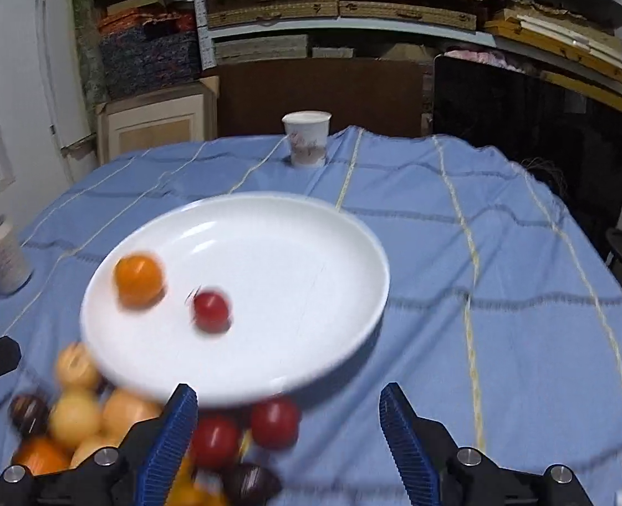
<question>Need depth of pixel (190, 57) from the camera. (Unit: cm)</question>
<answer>Approx. 130.8 cm.</answer>
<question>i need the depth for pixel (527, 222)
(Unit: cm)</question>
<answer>Approx. 38.9 cm.</answer>
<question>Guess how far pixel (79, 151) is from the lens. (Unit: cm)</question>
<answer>Approx. 134.9 cm.</answer>
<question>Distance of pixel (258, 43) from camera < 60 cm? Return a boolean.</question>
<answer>False</answer>
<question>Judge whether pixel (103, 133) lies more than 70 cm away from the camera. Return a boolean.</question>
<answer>True</answer>
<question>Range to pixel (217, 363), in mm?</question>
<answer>Approx. 225 mm.</answer>
